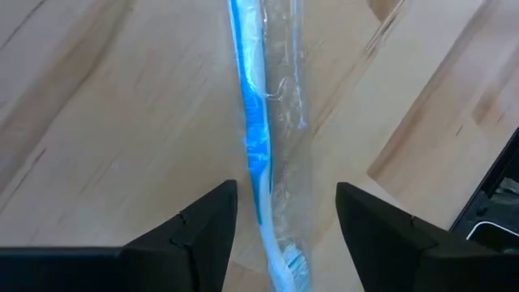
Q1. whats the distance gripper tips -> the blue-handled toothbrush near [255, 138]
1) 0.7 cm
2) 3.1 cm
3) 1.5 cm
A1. 2

